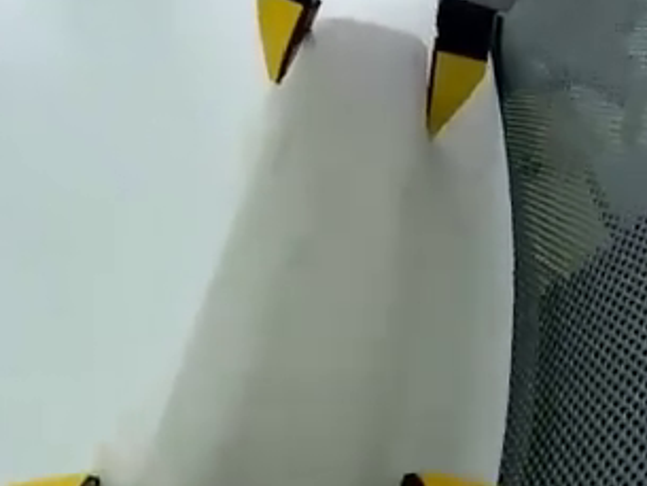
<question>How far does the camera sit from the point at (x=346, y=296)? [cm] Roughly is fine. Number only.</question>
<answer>15</answer>
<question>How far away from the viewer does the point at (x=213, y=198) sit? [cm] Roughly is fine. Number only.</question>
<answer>16</answer>
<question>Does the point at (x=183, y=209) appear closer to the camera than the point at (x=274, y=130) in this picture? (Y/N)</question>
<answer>Y</answer>
